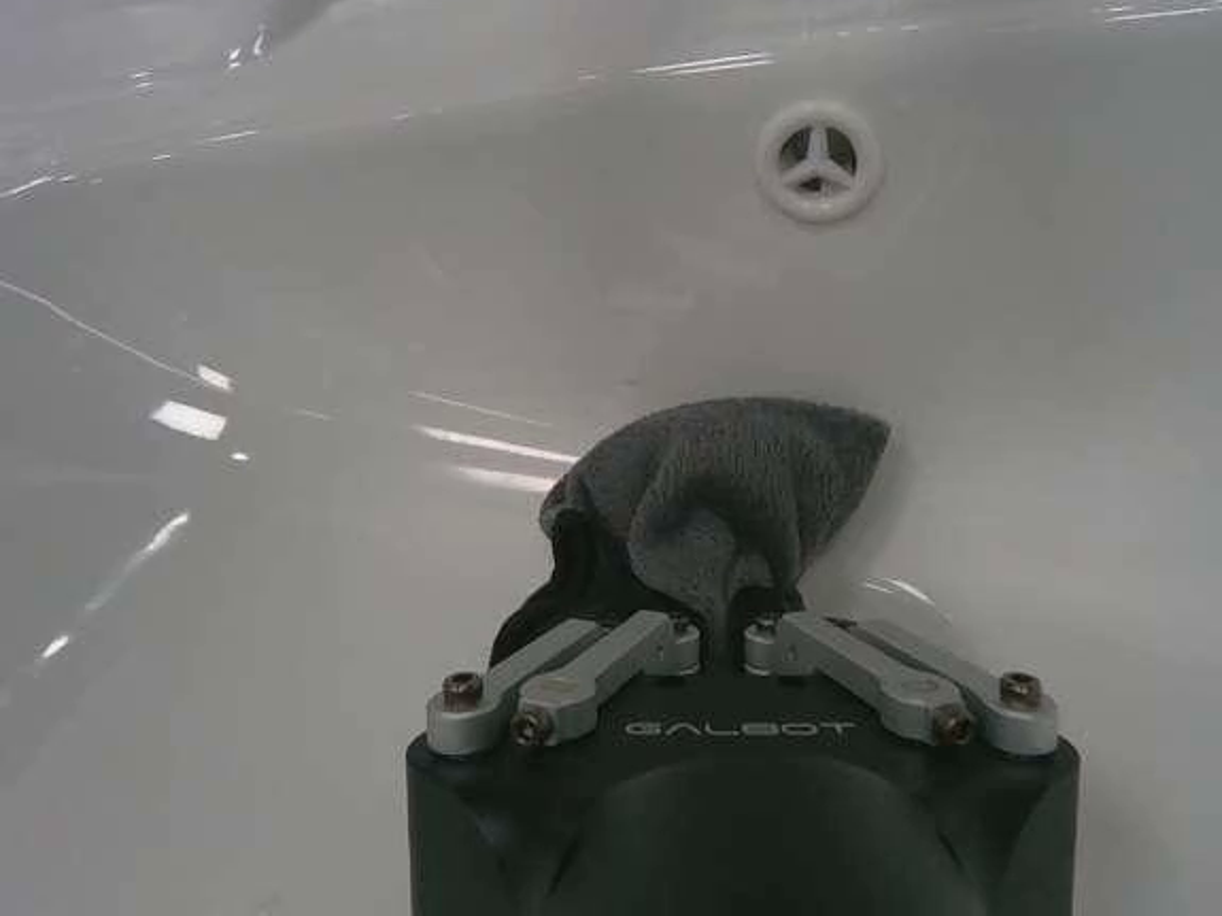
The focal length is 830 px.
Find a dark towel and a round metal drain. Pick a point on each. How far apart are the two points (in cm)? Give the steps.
Dark towel: pixel (702, 511), depth ≈ 17.9 cm
Round metal drain: pixel (819, 162), depth ≈ 18.9 cm
Gap across the image ≈ 8.3 cm
Depth gap = 18.9 − 17.9 = 1.0 cm
Total distance = √(gap across the image² + depth gap²) = √(8.3² + 1.0²) = 8.4 cm
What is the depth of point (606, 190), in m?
0.206
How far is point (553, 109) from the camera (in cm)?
20.6
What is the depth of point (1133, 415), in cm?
19.2
